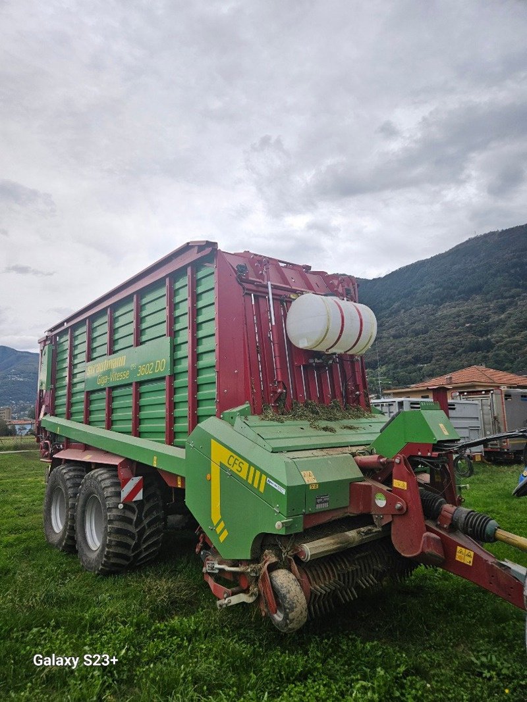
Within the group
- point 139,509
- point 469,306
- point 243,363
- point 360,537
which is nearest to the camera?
point 360,537

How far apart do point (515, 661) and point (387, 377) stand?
36219mm

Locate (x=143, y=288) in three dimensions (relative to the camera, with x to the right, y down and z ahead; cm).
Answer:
(-138, -72, 519)

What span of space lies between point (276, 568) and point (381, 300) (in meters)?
74.8

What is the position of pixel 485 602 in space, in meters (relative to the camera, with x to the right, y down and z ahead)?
(1.84, 2.09, 3.76)

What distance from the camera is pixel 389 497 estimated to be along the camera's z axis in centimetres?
303

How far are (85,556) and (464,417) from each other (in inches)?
501

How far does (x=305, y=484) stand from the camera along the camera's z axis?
9.59 feet

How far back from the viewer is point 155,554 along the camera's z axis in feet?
15.4

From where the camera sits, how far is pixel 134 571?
4.67m

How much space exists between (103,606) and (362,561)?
2.22 meters

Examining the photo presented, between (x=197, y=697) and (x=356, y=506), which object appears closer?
(x=197, y=697)

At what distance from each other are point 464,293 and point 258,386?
63.4m

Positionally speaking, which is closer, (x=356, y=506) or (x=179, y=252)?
(x=356, y=506)

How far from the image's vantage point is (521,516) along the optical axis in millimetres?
6465

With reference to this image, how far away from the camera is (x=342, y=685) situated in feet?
8.64

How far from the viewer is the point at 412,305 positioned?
65625 millimetres

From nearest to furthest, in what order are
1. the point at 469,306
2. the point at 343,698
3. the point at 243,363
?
the point at 343,698, the point at 243,363, the point at 469,306

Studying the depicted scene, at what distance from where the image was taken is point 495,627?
10.8 feet

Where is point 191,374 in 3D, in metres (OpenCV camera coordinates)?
(-0.67, 0.21, 4.20)

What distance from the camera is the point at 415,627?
11.1 ft

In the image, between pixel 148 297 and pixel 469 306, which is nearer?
pixel 148 297

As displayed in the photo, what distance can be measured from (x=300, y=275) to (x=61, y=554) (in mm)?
4500
